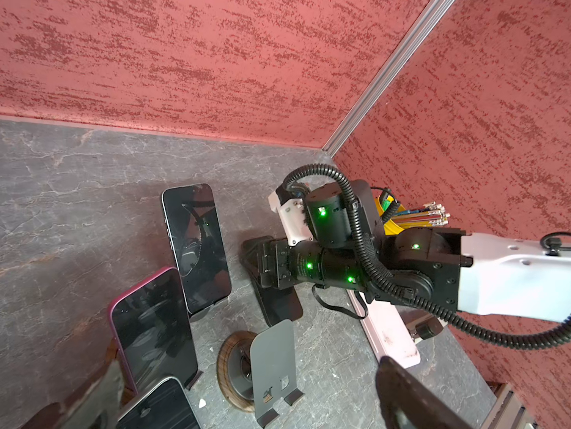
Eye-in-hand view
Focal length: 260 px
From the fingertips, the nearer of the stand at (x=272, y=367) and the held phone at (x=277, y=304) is the stand.
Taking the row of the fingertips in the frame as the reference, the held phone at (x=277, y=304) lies above it.
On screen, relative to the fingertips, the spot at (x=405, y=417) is lower.
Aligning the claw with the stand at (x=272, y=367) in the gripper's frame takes 3.0 cm right and 18.8 cm down.
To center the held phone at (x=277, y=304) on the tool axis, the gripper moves 5.2 cm right and 21.7 cm down.
